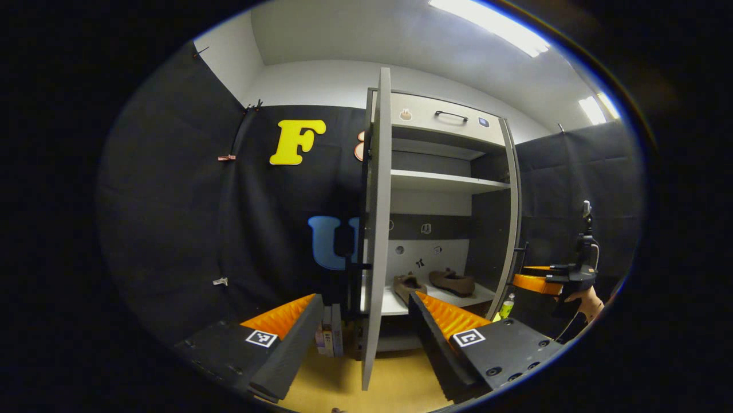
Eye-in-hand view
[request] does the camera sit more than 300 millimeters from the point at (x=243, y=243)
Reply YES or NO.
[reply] YES.
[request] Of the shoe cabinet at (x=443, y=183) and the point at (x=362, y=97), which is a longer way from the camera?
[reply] Comparing the point at (x=362, y=97) and the shoe cabinet at (x=443, y=183), the more distant object is the point at (x=362, y=97).
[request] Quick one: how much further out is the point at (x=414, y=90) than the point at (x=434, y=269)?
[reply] The depth gap between the point at (x=434, y=269) and the farther point at (x=414, y=90) is 582 millimeters.
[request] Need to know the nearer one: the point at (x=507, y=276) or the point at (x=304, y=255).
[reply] Looking at the point at (x=507, y=276) and the point at (x=304, y=255), the camera sits closer to the point at (x=507, y=276).
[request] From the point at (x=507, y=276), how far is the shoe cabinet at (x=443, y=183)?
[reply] The point at (x=507, y=276) and the shoe cabinet at (x=443, y=183) sit about 419 millimeters from each other.
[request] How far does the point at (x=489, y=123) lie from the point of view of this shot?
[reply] From where the picture was taken, the point at (x=489, y=123) is about 489 millimeters away.
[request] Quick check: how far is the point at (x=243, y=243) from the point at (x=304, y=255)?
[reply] A string stretched from the point at (x=243, y=243) to the point at (x=304, y=255) would measure 339 millimeters.
